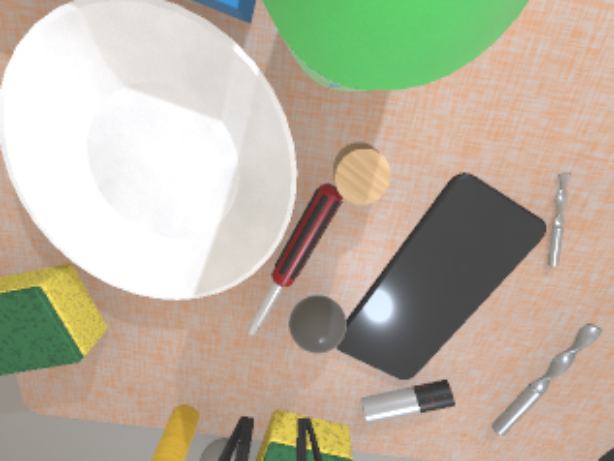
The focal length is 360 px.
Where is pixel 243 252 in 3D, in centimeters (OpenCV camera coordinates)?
(-4.1, 1.6, 23.0)

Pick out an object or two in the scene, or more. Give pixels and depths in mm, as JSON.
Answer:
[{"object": "plate", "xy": [148, 146], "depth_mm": 223}, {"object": "ball", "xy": [318, 324], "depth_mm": 225}, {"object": "phone", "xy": [440, 276], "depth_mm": 244}, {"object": "battery", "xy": [407, 401], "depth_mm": 270}, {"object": "cylinder", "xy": [361, 173], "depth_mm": 203}, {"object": "screwdriver", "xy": [299, 246], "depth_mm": 229}]

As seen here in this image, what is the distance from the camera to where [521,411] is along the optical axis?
280mm

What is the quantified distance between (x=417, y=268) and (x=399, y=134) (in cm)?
8.5

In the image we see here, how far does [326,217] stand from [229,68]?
94mm

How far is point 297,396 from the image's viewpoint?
293mm

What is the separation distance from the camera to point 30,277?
0.785 ft

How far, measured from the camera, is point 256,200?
226 millimetres

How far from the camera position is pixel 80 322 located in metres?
0.24

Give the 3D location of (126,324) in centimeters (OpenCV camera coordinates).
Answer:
(-13.9, 7.3, 27.1)

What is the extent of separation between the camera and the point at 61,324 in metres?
0.23

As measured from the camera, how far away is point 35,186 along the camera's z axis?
0.708 feet

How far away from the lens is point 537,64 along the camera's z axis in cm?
21.0
